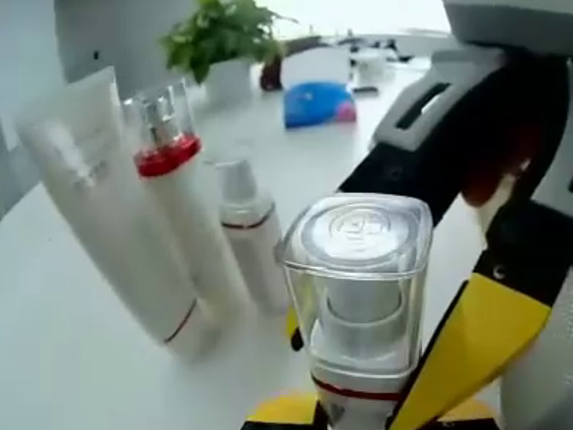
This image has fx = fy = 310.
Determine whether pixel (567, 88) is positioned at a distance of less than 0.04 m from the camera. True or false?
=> False.
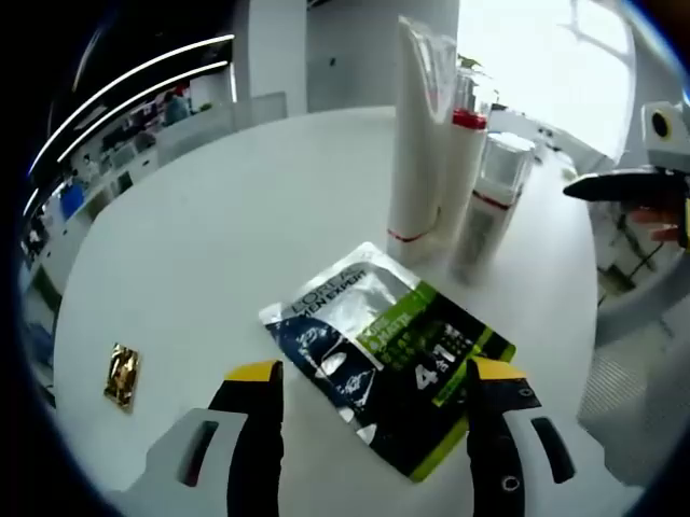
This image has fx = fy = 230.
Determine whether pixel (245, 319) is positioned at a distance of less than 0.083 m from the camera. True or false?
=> False.
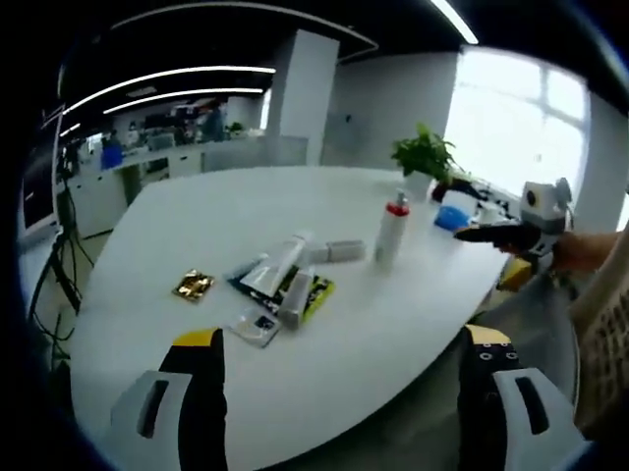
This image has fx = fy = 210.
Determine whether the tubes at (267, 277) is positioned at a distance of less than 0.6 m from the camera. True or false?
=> True.
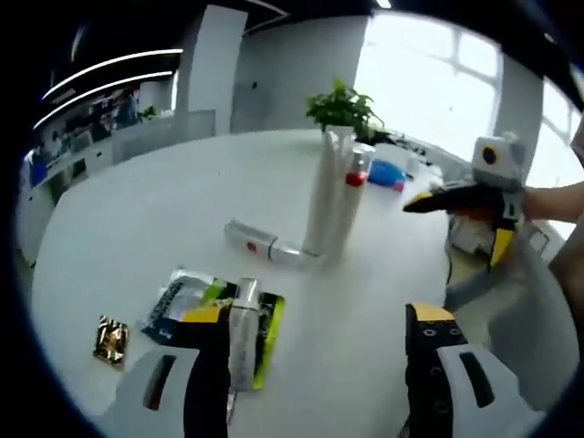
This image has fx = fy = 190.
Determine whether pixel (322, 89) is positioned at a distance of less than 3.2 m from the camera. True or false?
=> True.
